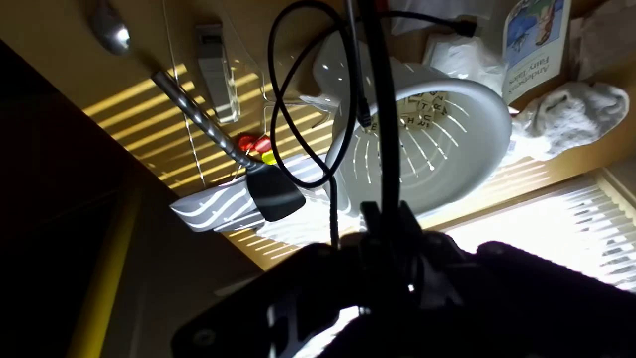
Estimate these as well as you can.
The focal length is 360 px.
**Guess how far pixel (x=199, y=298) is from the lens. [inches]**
41.9 in

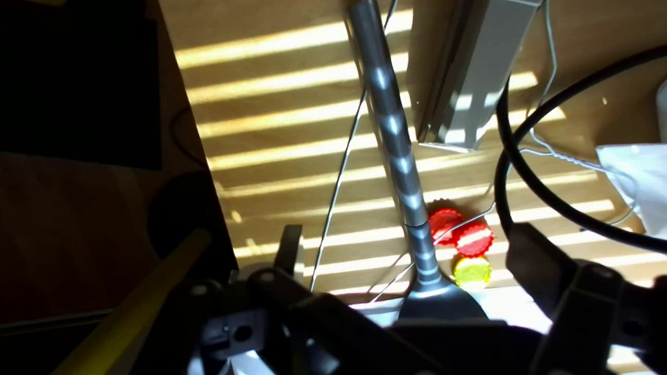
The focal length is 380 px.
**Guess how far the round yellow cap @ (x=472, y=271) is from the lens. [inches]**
12.5 in

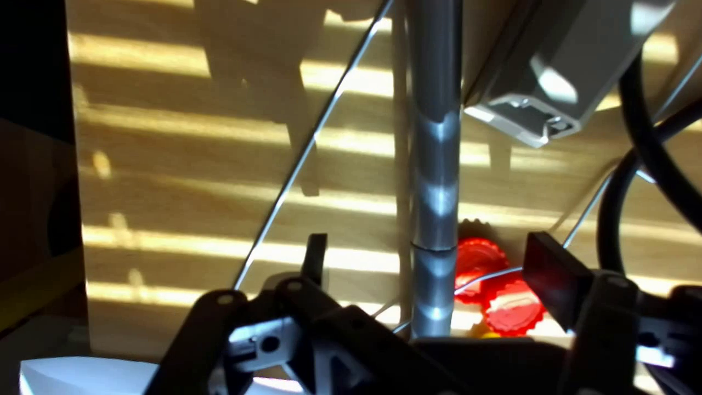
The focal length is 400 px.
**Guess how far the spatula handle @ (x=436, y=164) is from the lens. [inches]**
5.7 in

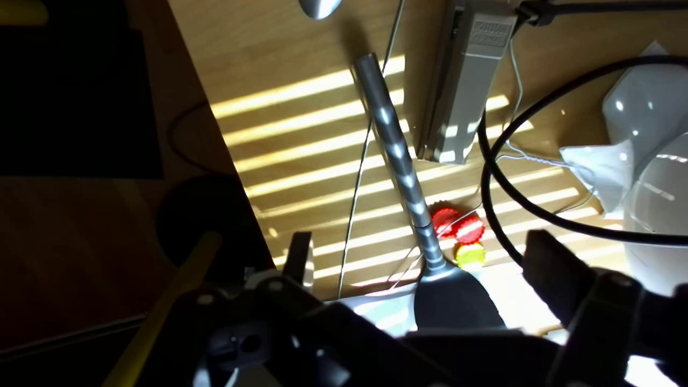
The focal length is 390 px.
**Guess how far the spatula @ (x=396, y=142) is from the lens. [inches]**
13.0 in

